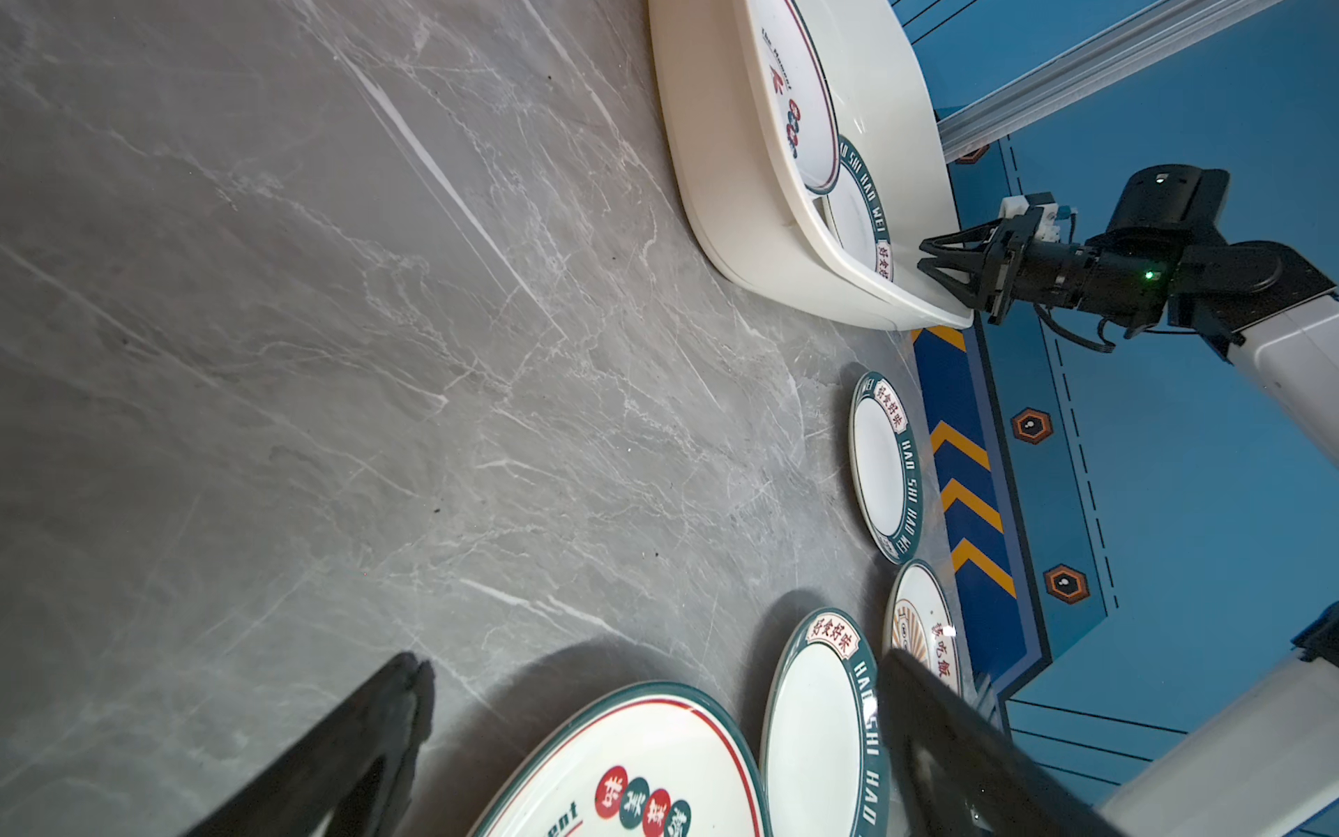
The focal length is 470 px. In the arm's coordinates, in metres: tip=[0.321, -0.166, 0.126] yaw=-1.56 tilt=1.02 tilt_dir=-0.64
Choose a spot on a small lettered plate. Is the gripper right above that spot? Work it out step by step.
Small lettered plate: pixel (825, 759)
Where the gripper would land: (430, 625)
Gap right in the image ≈ 0.290 m
Gap up in the image ≈ -0.112 m
Image right, in the arm's axes = (cos(yaw), sin(yaw)) = (cos(-1.56), sin(-1.56)) = (0.011, -1.000)
Image up, in the arm's axes = (-sin(yaw), cos(yaw)) = (1.000, 0.011)
Move = gap right · image right + gap up · image up = 0.290 · (0.011, -1.000) + (-0.112) · (1.000, 0.011) = (-0.109, -0.291) m
Goal = tip + move = (0.321, -0.166) + (-0.109, -0.291) = (0.212, -0.457) m
Distance to move = √((-0.109)² + (-0.291)²) = 0.311 m
Lined up (within 0.02 m)? 0.311 ≥ 0.02, so no
